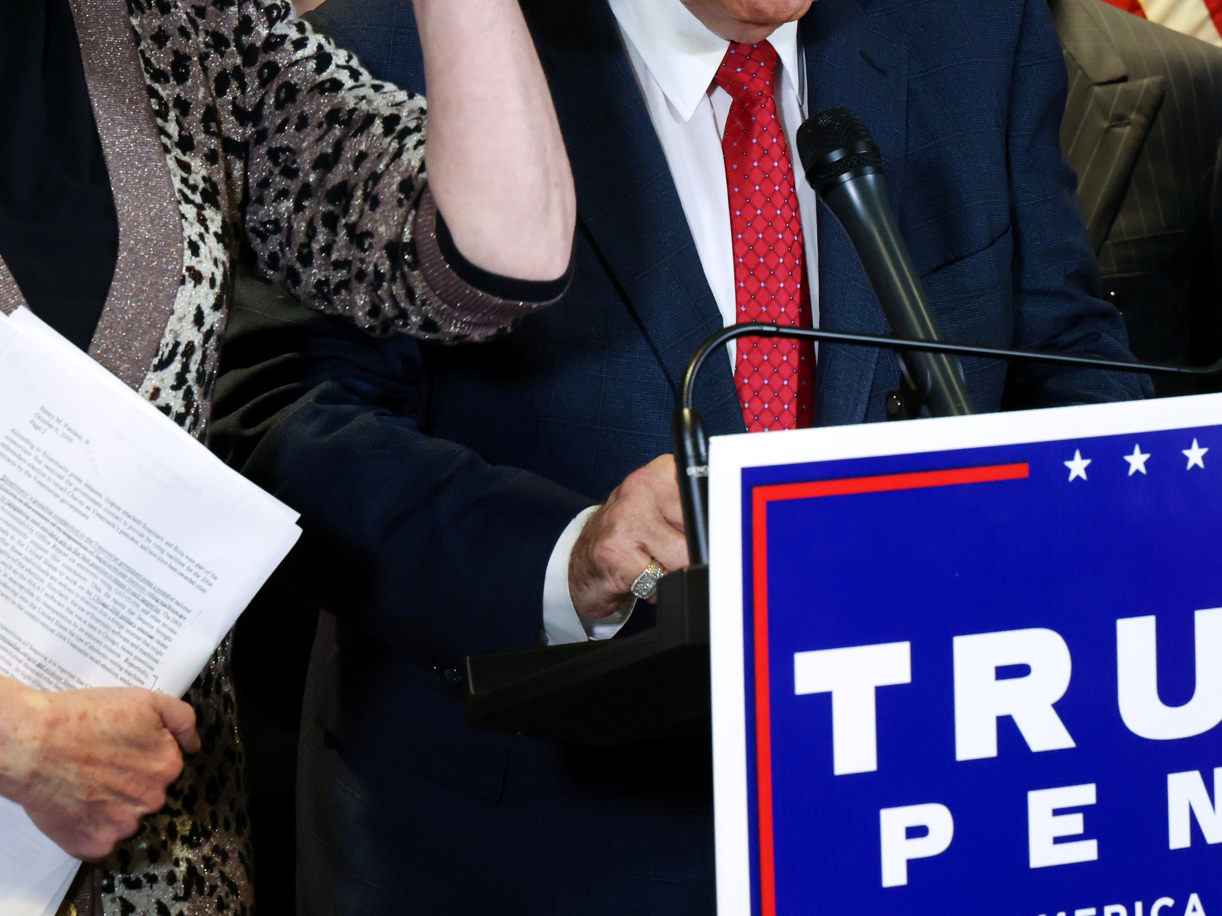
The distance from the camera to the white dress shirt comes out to 1.8 m.
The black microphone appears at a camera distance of 1.4 m.
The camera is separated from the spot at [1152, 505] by 1.3 m.
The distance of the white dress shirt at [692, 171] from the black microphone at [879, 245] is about 0.4 m.
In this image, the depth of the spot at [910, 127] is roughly 1.8 m.
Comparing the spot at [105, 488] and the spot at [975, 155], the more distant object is the spot at [975, 155].
